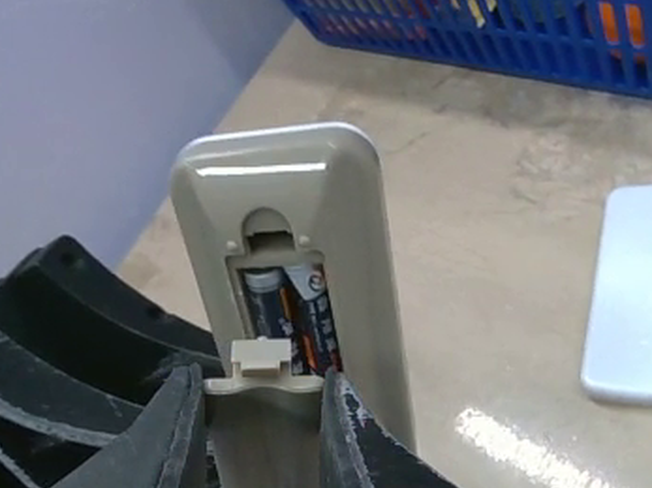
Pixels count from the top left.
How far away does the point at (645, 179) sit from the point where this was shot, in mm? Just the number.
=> 473
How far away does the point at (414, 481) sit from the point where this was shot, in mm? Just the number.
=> 88
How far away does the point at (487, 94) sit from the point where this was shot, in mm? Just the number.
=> 569
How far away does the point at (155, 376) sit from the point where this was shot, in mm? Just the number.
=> 225
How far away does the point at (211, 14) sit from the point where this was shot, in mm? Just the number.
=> 712
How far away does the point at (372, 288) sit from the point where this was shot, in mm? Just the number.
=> 174
